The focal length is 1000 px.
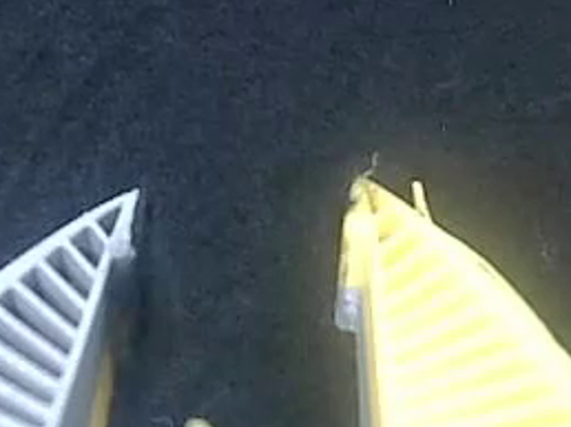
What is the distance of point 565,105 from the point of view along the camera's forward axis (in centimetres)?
19.7

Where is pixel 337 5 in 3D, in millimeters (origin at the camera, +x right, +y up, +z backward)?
(11, 43, -206)

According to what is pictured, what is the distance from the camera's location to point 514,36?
0.205 meters

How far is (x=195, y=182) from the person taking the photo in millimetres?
183

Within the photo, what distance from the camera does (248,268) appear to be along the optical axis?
17.6 cm

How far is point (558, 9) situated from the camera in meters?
0.209

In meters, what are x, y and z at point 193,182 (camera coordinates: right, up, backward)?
(-0.017, 0.006, -0.183)

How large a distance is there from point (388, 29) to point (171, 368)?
83 mm

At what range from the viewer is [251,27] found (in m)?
0.201

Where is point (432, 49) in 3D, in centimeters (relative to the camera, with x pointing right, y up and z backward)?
(3.0, 3.3, -20.2)

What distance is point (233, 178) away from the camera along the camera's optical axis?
0.604ft

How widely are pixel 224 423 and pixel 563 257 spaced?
0.067 m

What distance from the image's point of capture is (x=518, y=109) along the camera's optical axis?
0.643ft

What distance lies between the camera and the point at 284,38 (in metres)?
0.200

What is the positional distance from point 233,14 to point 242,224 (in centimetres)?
4.9

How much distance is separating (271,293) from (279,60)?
0.050 metres

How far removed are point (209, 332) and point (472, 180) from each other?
2.26 inches
